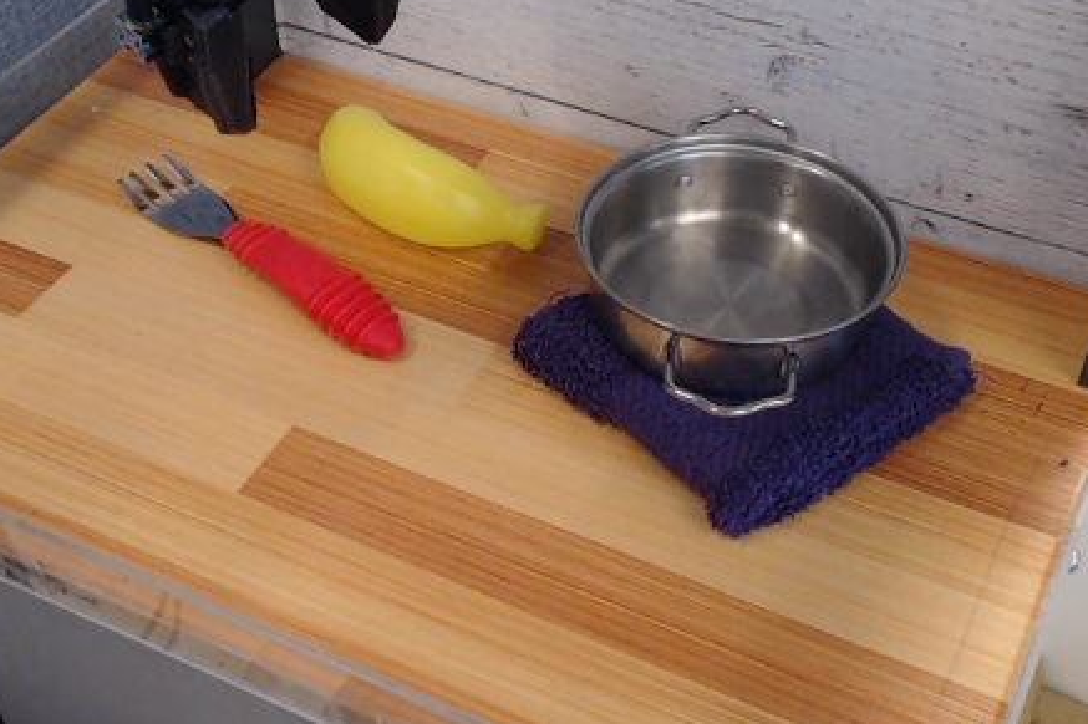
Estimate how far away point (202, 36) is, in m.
0.374
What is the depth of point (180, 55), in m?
0.387
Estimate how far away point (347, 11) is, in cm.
44.3
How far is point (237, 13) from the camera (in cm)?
37.9
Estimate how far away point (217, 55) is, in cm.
38.2
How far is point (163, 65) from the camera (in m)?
0.408
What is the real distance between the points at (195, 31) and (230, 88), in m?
0.025
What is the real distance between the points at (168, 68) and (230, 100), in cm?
2.3
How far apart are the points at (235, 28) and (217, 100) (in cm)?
2.4
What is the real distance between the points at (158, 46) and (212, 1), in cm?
1.8
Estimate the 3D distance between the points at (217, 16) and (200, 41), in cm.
0.8
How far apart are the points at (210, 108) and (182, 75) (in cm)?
2.1
